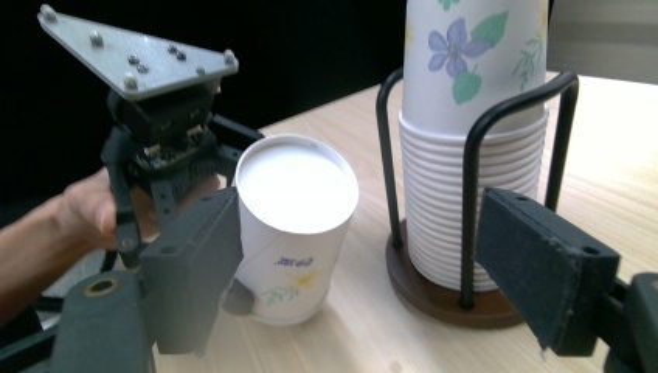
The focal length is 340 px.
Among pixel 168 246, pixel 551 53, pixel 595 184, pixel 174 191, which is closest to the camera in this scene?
pixel 168 246

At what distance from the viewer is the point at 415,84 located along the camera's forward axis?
161 millimetres

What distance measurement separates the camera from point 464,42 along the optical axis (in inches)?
5.44

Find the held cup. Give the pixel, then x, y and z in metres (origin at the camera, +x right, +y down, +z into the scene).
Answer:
(292, 226), at (-0.014, 0.016, 0.132)

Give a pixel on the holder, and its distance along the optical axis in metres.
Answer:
(469, 205), 0.153 metres

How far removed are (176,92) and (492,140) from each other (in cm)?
16.2

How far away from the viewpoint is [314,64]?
1.101m

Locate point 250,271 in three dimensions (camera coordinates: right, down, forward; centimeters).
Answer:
(-3.5, 3.9, 15.2)

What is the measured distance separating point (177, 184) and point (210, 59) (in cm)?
7.3

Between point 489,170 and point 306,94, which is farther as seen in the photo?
point 306,94

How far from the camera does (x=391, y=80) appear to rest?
0.193m

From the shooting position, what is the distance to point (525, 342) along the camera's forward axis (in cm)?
18.0

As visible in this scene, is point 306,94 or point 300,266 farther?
point 306,94

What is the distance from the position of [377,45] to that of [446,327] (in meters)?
1.126

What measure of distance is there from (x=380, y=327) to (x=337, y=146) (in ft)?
0.834

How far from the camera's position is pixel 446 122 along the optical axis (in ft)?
0.502

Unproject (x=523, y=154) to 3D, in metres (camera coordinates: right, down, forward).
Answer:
(0.091, -0.014, 0.156)

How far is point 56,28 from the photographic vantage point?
0.159 meters

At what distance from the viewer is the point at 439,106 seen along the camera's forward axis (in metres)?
0.152
